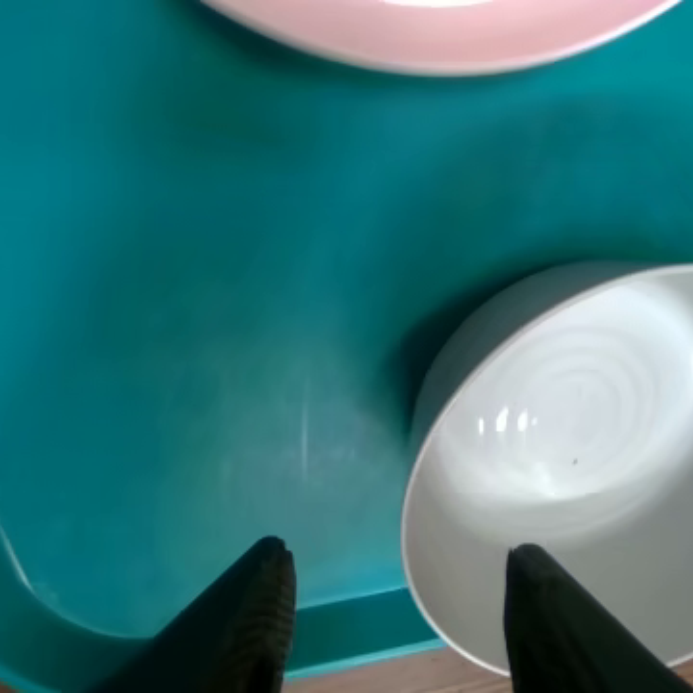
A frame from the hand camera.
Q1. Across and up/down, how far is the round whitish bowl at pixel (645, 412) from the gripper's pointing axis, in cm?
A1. right 7.7, down 3.2

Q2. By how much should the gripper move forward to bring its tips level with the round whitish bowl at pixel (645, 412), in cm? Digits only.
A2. 9.7

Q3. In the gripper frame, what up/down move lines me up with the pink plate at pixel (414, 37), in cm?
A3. up 7.3

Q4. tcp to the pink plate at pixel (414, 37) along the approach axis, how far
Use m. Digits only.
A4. 0.080

